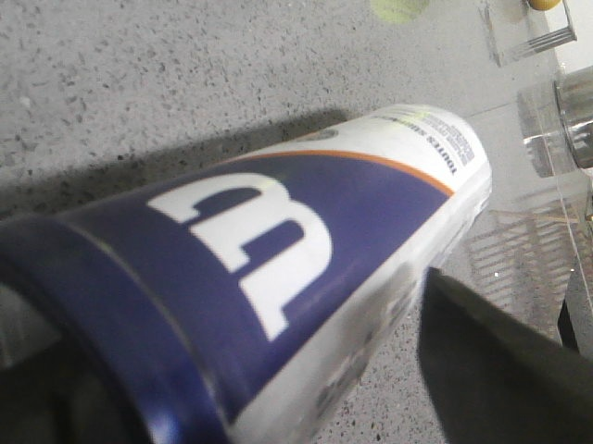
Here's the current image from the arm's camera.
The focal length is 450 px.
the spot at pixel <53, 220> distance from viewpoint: 3.1 inches
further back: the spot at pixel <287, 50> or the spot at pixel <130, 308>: The spot at pixel <287, 50>
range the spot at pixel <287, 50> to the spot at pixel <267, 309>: 6.9 inches
